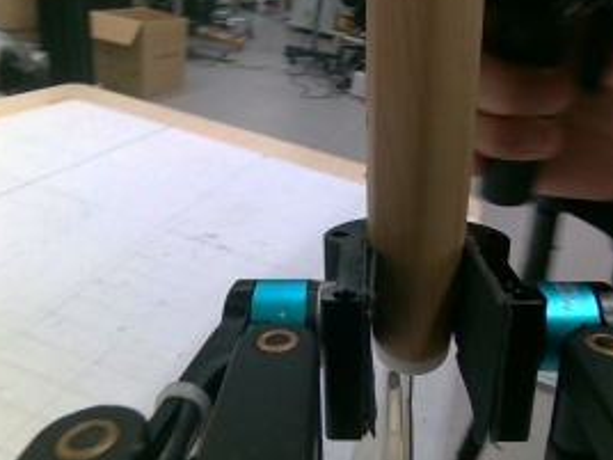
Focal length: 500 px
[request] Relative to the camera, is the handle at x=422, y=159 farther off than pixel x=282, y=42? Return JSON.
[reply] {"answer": false}
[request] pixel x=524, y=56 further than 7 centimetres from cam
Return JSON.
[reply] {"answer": true}
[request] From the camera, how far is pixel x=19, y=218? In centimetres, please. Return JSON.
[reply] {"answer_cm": 39.7}
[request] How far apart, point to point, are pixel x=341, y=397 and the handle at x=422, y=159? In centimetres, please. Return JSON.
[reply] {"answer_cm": 3.9}
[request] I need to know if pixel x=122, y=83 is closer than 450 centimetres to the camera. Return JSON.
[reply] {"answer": true}
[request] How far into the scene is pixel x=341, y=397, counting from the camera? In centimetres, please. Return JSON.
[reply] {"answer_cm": 7.6}
